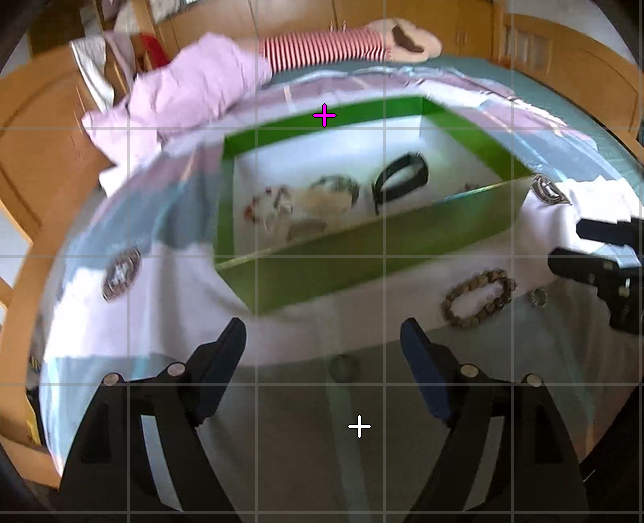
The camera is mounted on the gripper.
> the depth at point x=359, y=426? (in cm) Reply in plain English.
It's about 13.2 centimeters away.
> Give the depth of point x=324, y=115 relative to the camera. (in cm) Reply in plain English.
Point x=324, y=115 sits about 26.5 centimeters away.
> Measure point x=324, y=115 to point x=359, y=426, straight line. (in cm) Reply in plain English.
31.2 centimeters or so.
